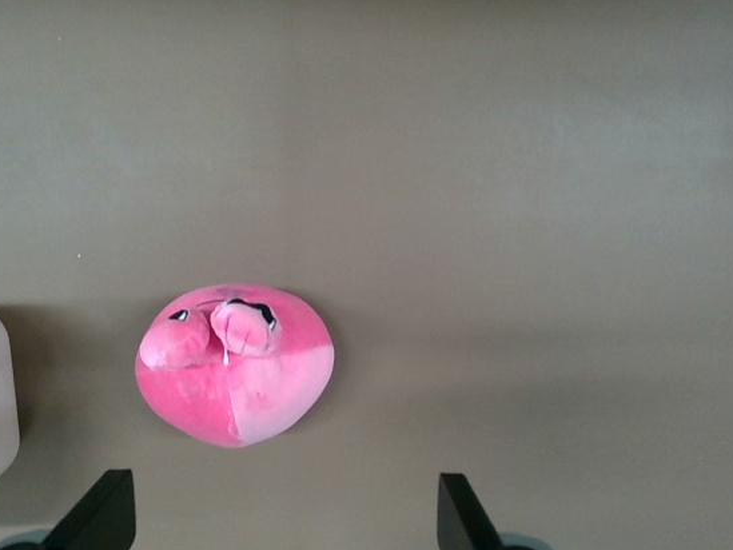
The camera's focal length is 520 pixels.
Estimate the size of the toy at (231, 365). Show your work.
Physical size ≈ 15.1 cm
Edge pixels: (196, 437), (270, 289)
Apparent size = √((270 − 196)² + (437 − 289)²) = 165 px
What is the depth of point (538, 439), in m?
0.602
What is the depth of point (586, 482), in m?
0.611
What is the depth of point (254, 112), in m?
0.543
